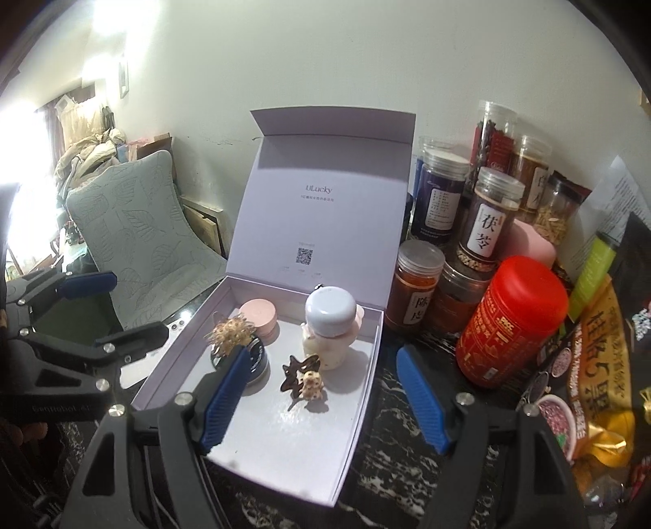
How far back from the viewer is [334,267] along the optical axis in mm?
305

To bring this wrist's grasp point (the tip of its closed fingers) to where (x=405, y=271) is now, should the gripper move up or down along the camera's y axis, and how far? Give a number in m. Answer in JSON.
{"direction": "up", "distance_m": 0.049}

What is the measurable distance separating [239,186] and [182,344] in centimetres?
59.0

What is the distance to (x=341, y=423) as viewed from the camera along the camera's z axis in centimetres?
24.1

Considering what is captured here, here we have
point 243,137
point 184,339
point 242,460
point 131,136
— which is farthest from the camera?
point 131,136

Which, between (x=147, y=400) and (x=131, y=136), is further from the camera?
(x=131, y=136)

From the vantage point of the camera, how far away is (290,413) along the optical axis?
25.0cm

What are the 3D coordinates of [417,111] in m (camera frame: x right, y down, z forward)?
(0.150, -0.272, 0.311)

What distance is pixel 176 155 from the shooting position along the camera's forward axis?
2.878ft

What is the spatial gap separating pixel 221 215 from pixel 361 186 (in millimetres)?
719

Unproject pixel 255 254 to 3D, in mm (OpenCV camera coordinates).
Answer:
(-92, -37, 330)

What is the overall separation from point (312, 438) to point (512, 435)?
22.0 centimetres

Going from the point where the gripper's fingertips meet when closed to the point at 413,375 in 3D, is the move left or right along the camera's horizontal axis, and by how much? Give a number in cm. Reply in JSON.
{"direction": "right", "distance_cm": 3.6}

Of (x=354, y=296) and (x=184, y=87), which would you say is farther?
(x=184, y=87)

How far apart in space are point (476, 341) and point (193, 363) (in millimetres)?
357

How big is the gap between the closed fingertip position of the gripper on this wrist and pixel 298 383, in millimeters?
144

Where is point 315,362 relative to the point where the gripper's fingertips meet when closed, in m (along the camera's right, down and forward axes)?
(-0.010, 0.044, 0.111)

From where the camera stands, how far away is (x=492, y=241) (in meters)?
0.240

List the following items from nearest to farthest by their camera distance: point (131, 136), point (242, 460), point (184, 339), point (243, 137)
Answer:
point (242, 460) → point (184, 339) → point (243, 137) → point (131, 136)

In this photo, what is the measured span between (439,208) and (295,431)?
0.307 metres

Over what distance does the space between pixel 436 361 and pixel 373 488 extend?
18.5cm

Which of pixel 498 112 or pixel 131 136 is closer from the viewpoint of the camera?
pixel 498 112

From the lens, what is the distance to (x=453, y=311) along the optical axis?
29.8cm

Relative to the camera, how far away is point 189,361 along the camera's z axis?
0.916 feet

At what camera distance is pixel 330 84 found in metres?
0.367

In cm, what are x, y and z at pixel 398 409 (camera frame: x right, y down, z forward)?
(8.8, 14.8, 25.5)

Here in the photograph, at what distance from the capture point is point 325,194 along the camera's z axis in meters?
0.310
